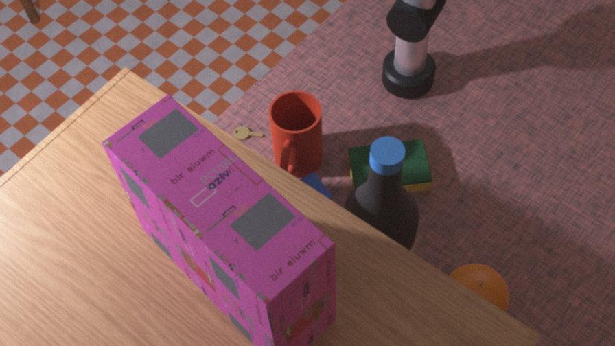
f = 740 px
### Between the box near [226, 227] and the key near [245, 133], which is nearer the lens?
box

### I'd like to know the distance between the box near [226, 227] and the mug near [300, 143]. (Unit: millimetres) Digits only.
413

### Quick one: the mug near [300, 143] or pixel [366, 25], which is farther out from the camera?
pixel [366, 25]

